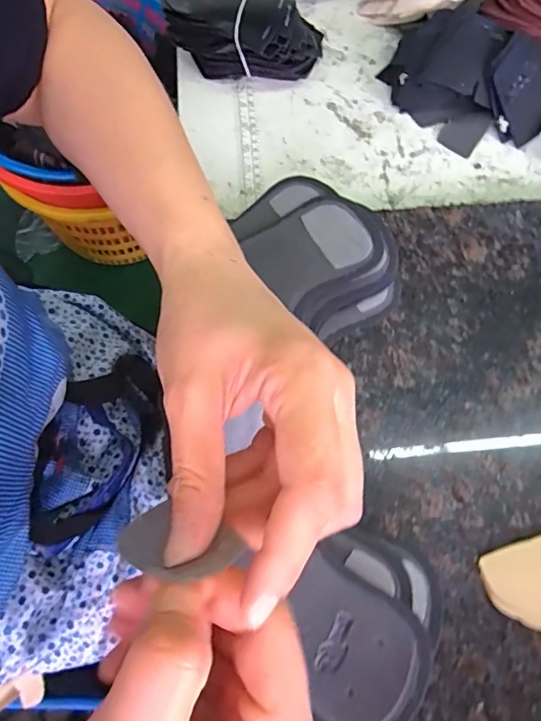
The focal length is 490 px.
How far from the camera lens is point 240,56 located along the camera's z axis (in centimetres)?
46.5

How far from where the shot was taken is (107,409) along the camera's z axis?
0.436 metres

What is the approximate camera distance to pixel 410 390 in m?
0.365

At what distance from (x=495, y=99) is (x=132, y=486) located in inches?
19.29

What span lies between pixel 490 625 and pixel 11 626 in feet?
1.086

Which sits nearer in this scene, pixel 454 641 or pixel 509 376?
pixel 454 641

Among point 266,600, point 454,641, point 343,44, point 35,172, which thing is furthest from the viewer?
point 35,172

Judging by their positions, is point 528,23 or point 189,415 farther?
point 528,23

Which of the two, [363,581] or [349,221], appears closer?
[363,581]

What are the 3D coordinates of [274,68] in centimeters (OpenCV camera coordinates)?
(0.2, -28.2, 46.9)

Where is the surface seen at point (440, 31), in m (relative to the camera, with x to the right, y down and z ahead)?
(0.160, -0.317, 0.481)

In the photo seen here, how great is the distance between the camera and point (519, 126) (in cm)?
47.9

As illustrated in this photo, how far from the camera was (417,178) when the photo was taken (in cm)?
46.6

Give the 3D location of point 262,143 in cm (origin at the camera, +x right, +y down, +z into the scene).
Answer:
(-1.0, -20.9, 47.1)

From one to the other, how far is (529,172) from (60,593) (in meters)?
0.547

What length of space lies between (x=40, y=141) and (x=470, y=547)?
1007 mm

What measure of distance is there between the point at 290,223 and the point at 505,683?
1.052 ft

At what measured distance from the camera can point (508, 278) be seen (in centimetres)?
40.4

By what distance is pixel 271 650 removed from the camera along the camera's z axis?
0.535 ft

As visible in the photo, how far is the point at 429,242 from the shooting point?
1.351 feet

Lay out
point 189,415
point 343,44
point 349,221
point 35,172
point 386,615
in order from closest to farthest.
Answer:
point 189,415 → point 386,615 → point 349,221 → point 343,44 → point 35,172

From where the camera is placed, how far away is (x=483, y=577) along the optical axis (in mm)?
320

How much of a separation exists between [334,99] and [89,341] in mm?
341
